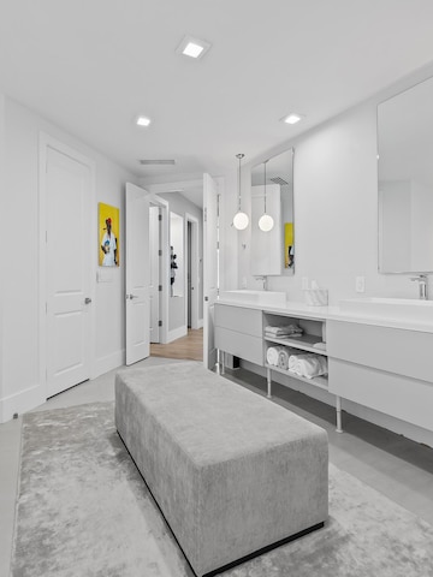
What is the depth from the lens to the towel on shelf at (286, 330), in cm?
322.5
